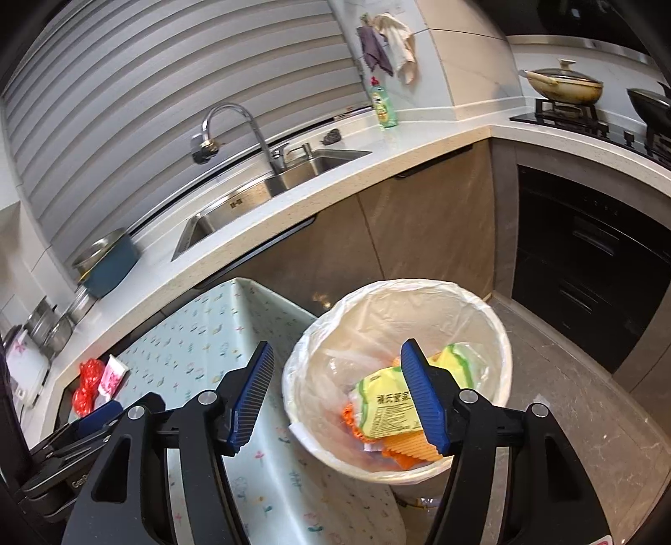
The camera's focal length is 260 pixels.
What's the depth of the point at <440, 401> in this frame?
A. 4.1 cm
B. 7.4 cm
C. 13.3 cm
B
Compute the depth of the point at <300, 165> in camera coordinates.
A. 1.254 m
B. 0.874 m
B
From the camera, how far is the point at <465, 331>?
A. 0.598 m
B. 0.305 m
B
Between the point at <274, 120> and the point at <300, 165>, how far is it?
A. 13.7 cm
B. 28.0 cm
B
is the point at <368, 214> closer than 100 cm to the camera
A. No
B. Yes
B
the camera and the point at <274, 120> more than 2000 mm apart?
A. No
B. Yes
A
